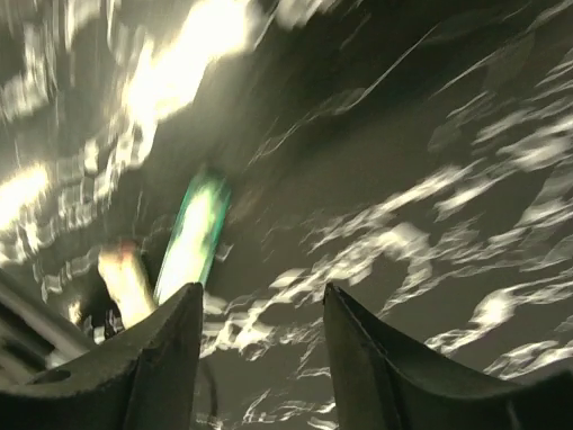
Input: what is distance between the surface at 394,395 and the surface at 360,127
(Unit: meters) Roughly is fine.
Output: ~0.16 meters
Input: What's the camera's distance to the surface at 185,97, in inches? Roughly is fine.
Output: ~8 inches
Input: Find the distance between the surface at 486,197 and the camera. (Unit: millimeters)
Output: ~231 millimeters
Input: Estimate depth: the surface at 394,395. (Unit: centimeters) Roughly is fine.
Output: ~7 centimeters
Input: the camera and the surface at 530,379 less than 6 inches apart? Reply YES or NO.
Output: NO
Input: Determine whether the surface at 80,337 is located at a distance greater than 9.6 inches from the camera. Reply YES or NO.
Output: YES
